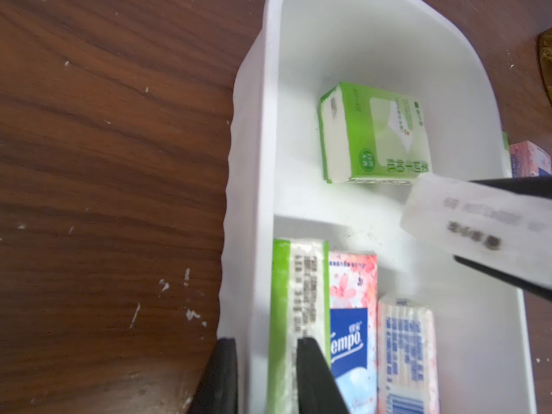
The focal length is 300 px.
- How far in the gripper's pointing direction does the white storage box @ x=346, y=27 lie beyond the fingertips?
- 12.8cm or so.
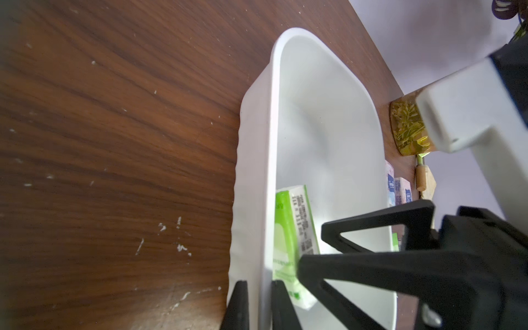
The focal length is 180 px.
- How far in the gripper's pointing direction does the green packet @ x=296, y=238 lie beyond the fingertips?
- 3.0cm or so.
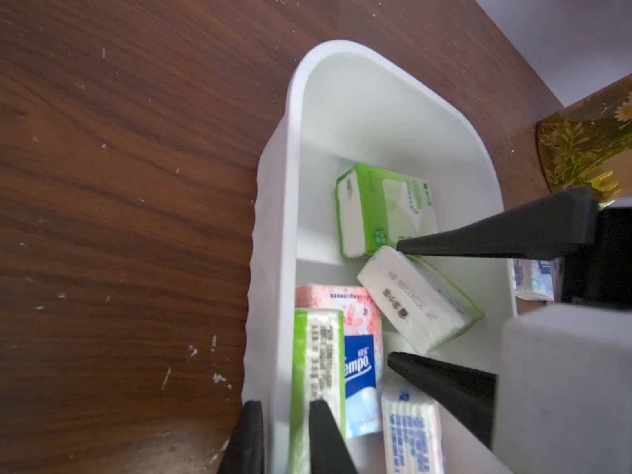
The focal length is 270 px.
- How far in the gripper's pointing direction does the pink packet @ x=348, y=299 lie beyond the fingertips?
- 5.5cm or so.
